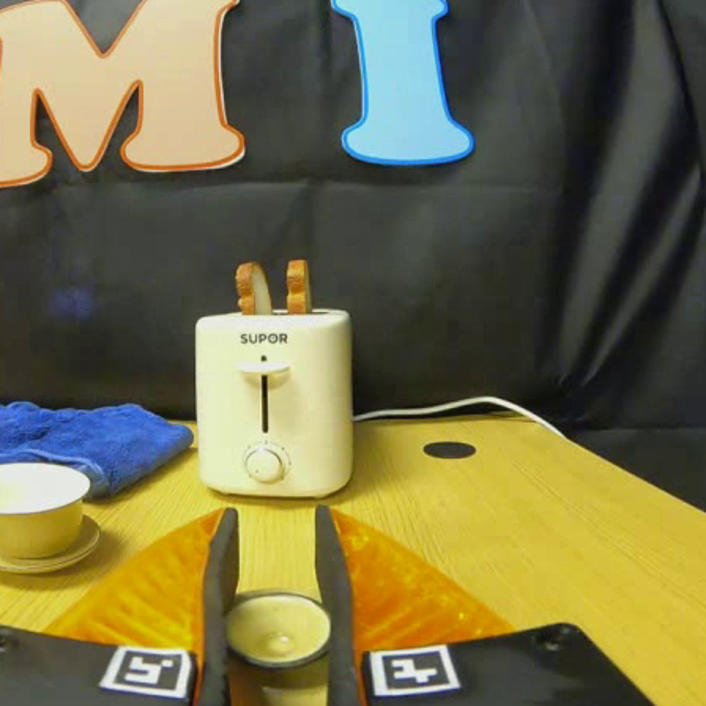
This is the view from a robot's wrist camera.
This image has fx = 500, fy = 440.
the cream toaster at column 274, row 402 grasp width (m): 0.12
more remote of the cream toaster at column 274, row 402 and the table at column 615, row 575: cream toaster
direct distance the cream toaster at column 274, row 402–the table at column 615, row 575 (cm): 28
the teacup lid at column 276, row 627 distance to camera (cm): 10
